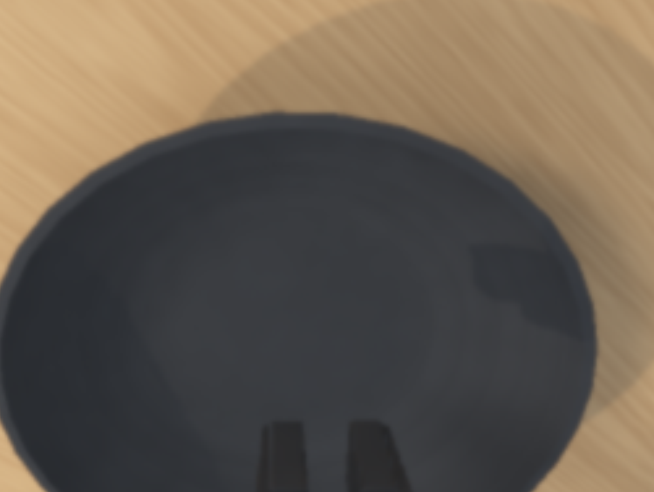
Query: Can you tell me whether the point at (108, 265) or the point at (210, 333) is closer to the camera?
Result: point at (108, 265)
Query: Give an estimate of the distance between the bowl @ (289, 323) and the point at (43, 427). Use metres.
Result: 0.069
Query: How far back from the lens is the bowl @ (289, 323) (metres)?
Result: 0.160
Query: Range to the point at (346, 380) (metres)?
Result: 0.171
